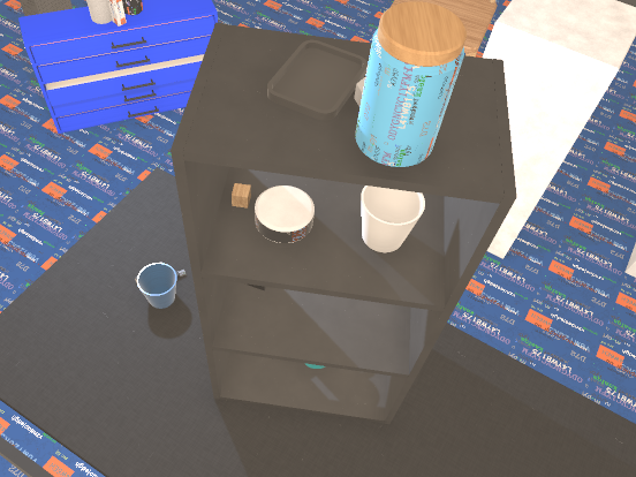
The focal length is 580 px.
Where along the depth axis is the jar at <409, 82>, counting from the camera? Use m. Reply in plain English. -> Somewhere near 0.530 metres.
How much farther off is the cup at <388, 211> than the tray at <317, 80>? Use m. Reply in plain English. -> Close to 0.167 metres.
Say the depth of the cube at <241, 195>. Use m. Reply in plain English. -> 0.849 metres.
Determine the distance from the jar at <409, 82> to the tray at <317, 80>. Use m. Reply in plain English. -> It comes to 0.186 metres.
